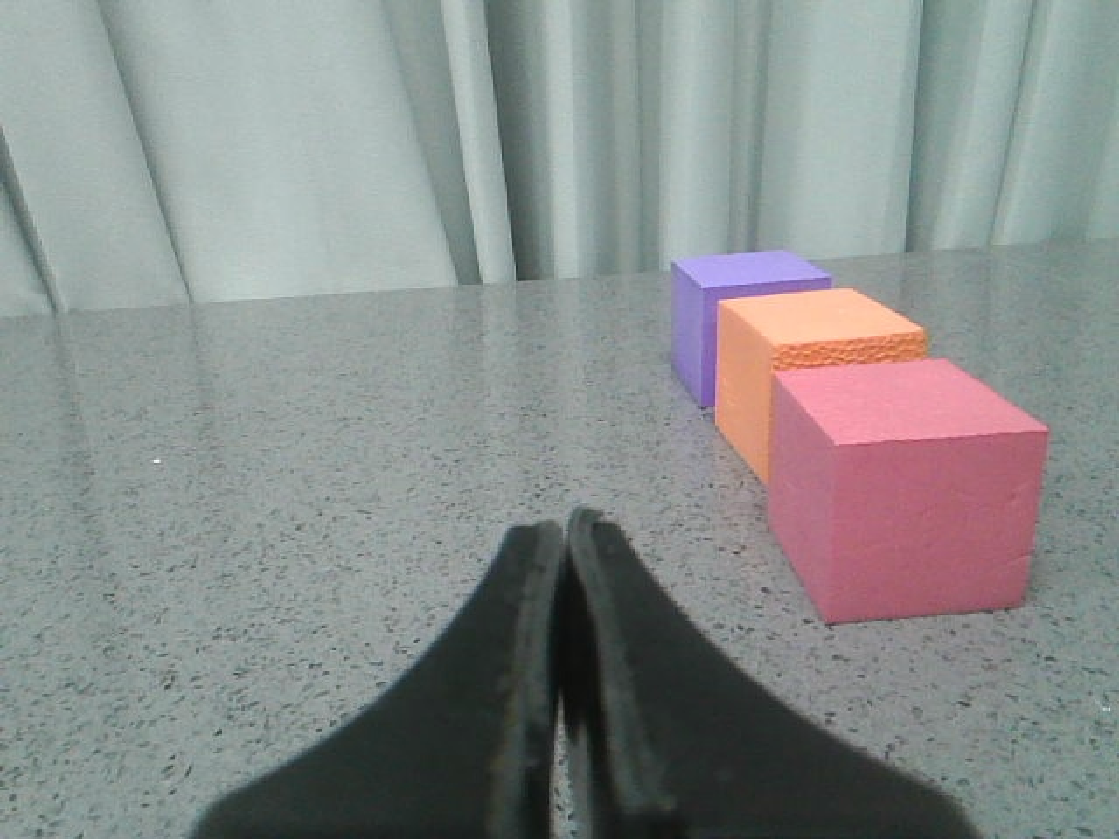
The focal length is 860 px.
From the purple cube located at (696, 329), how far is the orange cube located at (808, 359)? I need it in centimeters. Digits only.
10.0

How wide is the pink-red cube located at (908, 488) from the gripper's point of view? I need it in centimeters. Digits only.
8.2

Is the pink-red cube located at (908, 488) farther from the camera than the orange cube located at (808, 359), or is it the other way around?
orange cube

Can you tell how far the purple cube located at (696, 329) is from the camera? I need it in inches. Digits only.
16.1

